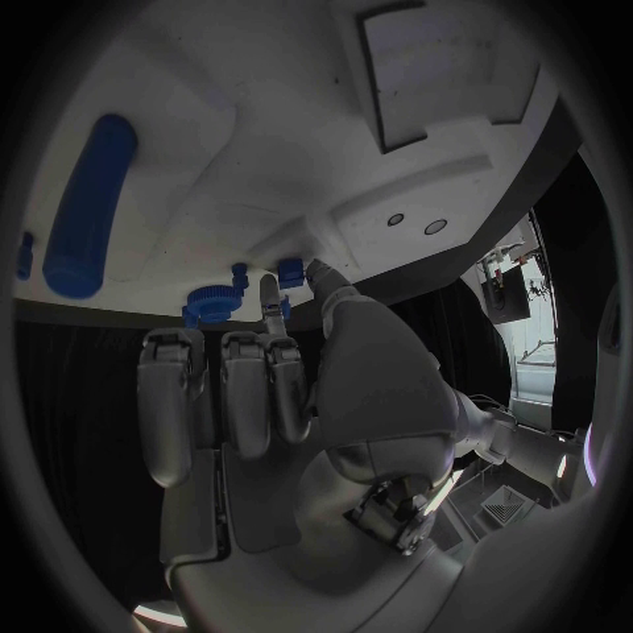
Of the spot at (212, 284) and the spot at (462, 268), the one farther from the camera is the spot at (462, 268).
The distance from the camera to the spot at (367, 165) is 7.6 centimetres.
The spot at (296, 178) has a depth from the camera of 7.8 centimetres.
